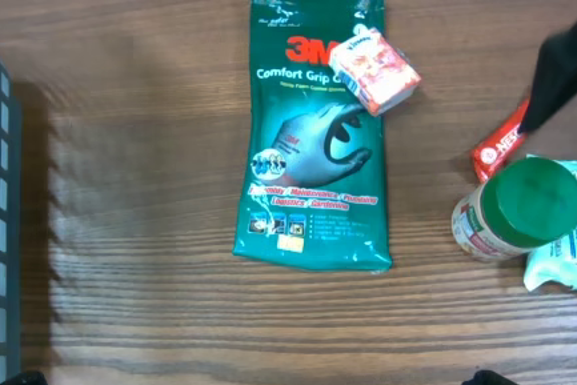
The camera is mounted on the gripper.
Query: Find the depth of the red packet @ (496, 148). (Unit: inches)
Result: 15.9
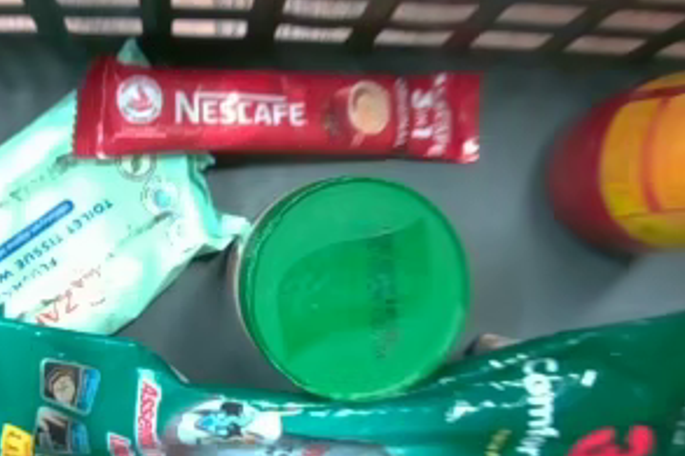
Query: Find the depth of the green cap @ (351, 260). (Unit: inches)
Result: 8.5
